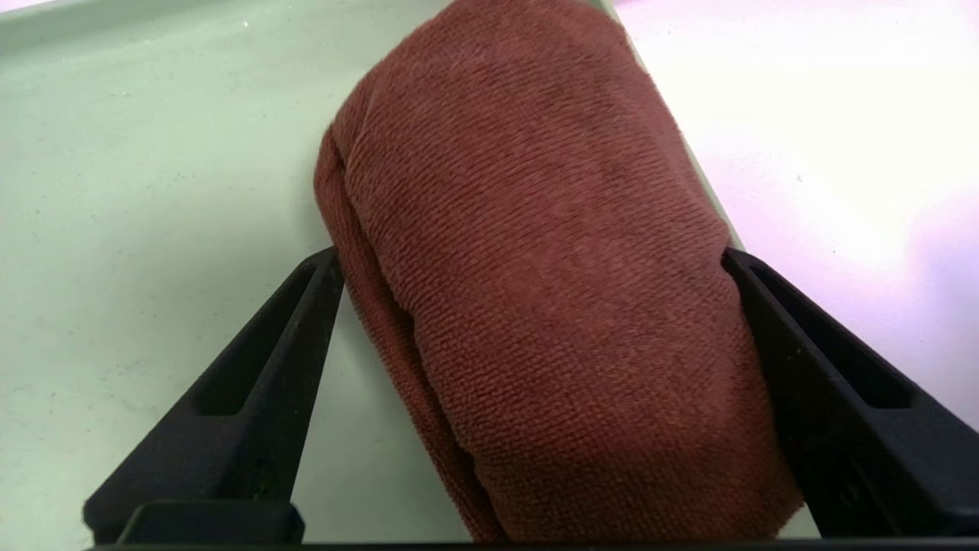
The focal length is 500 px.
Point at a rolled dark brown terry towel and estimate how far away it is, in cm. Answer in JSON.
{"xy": [536, 291], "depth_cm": 8.7}
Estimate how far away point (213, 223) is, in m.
0.144
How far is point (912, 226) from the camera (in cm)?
15.8
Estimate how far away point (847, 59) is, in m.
0.174
